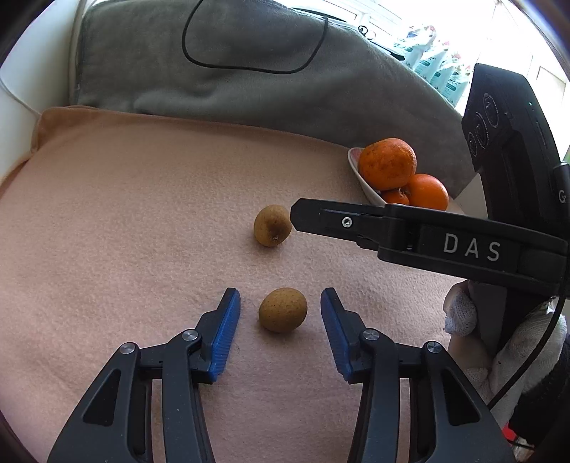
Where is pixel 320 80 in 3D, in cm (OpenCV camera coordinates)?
(4.9, -19.1, 21.7)

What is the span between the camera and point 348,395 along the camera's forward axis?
3.84 inches

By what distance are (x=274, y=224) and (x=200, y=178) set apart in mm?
91

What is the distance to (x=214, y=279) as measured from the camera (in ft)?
0.423

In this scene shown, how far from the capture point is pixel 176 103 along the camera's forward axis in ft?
0.711

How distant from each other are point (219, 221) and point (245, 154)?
0.357 ft

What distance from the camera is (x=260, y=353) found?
4.15 inches

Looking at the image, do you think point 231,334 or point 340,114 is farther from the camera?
point 340,114

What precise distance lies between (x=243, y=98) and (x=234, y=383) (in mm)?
275

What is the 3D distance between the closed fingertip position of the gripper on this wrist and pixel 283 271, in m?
0.021

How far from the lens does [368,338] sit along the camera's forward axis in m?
0.074

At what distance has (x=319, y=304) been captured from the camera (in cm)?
13.9

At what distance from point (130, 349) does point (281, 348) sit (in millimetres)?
79

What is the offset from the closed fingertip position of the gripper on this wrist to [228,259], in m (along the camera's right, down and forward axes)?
(-0.034, -0.020, 0.011)

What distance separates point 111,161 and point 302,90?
0.753 feet

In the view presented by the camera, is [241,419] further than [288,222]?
No

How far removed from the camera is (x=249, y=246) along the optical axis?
0.154 meters

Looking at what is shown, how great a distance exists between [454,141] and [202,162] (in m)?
0.460

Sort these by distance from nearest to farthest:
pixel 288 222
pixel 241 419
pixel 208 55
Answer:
pixel 241 419, pixel 288 222, pixel 208 55

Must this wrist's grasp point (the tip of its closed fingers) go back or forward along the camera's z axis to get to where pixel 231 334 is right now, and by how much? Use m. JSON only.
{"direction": "back", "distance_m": 0.037}

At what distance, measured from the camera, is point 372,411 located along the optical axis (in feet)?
0.136

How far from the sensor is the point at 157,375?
61mm

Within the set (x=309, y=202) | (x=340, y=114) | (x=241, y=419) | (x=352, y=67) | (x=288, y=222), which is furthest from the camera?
(x=340, y=114)

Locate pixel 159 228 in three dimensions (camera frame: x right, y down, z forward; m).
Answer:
(-0.086, -0.006, 0.137)

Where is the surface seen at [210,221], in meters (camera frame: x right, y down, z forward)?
(-0.052, -0.011, 0.157)

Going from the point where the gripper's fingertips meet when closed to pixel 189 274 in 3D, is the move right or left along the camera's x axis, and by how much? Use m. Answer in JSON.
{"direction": "left", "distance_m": 0.056}

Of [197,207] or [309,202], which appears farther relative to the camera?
[197,207]
